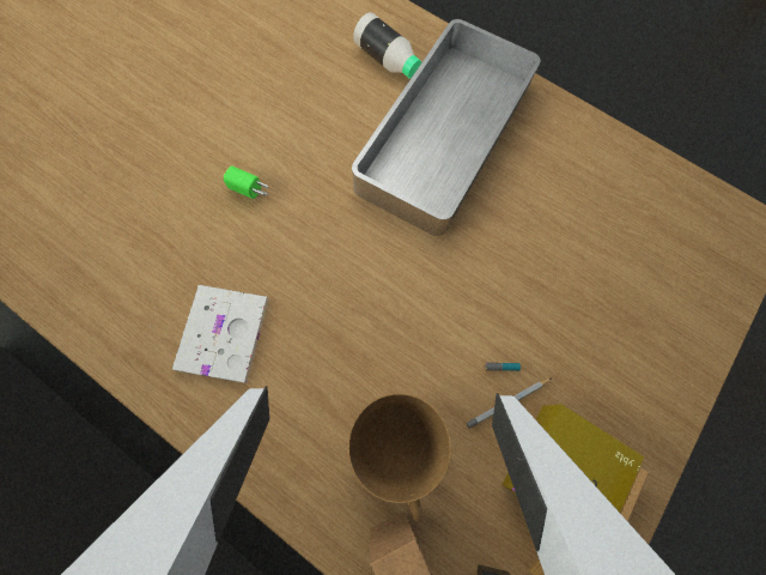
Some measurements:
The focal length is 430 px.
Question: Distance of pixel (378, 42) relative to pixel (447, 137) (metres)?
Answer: 0.177 meters

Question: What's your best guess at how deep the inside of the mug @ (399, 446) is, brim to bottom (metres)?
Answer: 0.115 meters

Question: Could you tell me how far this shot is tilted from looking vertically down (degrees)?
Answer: 17°

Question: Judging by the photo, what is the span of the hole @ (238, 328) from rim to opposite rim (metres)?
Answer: 0.027 meters

